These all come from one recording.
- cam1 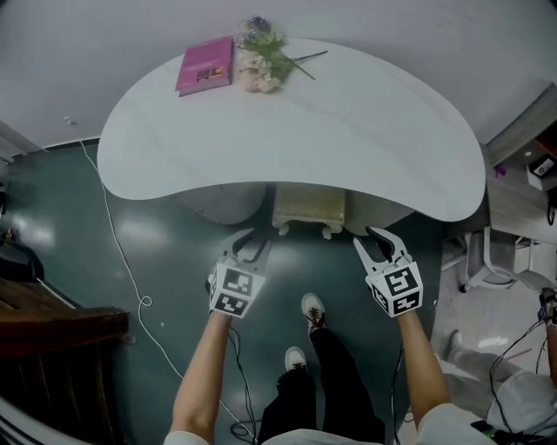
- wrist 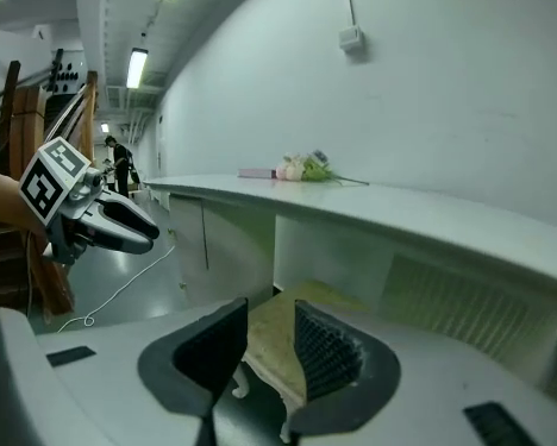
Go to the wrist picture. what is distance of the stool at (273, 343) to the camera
Its depth is about 0.370 m.

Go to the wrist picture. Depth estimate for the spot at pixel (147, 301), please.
The depth is 0.893 m.

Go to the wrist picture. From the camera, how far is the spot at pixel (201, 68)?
About 1.257 m from the camera.

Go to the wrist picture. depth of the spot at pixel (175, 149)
The depth is 1.986 m.

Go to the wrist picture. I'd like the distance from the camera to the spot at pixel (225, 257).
Depth: 0.534 m.

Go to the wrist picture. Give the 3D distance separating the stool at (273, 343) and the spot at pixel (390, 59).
They're about 0.898 m apart.

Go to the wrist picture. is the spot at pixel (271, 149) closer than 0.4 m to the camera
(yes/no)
No

